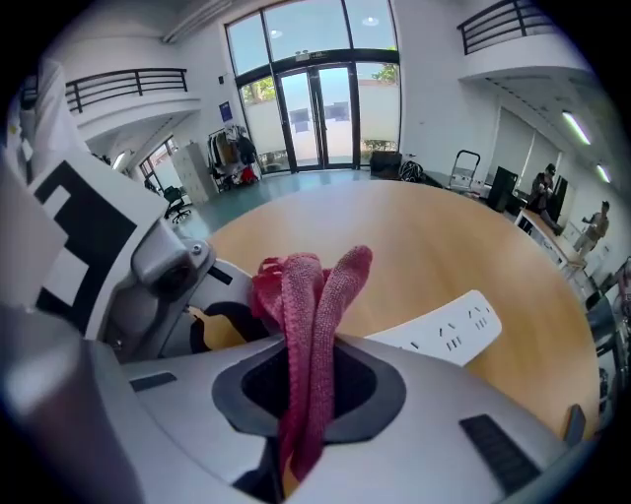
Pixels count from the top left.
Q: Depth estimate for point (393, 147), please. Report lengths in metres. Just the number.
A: 2.63
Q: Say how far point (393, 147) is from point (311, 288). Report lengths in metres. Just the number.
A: 3.98
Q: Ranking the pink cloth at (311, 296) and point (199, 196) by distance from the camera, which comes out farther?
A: point (199, 196)
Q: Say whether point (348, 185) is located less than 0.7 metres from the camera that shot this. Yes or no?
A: yes
